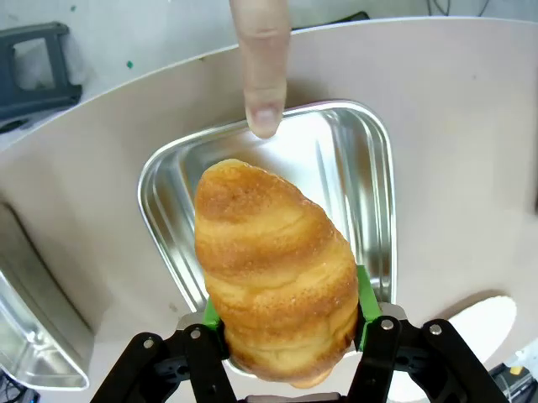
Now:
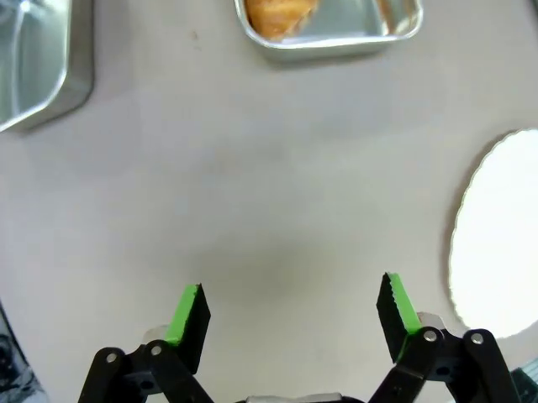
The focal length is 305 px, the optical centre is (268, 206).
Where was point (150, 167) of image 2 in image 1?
hidden
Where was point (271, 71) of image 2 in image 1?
hidden
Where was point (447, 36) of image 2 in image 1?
[429, 248]
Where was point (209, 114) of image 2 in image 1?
hidden
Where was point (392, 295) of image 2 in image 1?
on the gripper
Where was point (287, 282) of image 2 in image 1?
out of view
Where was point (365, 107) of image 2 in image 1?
hidden
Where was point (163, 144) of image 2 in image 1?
hidden
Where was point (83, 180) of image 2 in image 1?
hidden
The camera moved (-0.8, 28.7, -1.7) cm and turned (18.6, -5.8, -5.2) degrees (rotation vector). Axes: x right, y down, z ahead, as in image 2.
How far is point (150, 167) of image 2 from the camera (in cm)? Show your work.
Match in image 1: hidden, so can't triangulate
Depth ≈ 24.0 cm
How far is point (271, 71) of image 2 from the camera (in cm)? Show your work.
Match in image 1: hidden, so can't triangulate
Depth ≈ 22.9 cm
